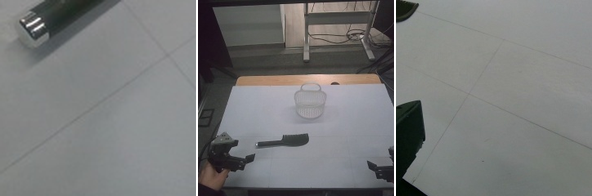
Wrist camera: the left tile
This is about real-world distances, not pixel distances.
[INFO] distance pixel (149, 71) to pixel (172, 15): 4.3 centimetres.
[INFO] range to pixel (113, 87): 19.8 centimetres.
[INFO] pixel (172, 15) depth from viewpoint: 22.0 centimetres.
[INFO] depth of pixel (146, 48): 21.0 centimetres.
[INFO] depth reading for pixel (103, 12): 21.3 centimetres.
